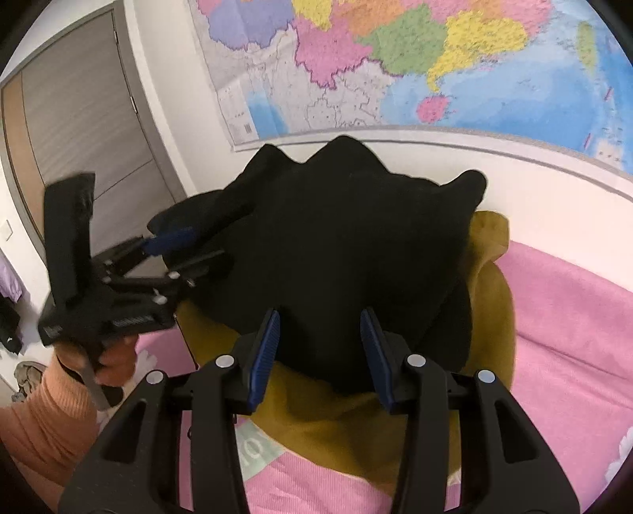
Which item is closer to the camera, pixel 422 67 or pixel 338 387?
pixel 338 387

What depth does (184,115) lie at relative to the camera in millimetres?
705

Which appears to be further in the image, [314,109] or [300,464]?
[314,109]

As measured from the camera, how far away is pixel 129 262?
0.569 ft

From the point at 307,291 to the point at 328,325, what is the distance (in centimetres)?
2.4

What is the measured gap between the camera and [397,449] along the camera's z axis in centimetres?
8.4

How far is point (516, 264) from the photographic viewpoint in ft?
0.653

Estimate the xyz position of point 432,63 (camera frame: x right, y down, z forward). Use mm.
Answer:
(107, -182, 158)

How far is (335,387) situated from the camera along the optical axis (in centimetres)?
11.6

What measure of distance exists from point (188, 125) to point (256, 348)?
37.84 inches

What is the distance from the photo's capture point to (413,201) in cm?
16.2

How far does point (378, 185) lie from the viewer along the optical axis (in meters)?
0.179

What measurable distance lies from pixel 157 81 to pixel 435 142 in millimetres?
1240

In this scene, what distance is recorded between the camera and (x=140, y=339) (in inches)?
12.15

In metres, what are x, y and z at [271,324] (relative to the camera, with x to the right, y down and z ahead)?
(-0.022, 0.032, 0.107)

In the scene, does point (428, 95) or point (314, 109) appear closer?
point (428, 95)

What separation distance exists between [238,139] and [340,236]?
0.498 meters

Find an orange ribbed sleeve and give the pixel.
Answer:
(43, 426)
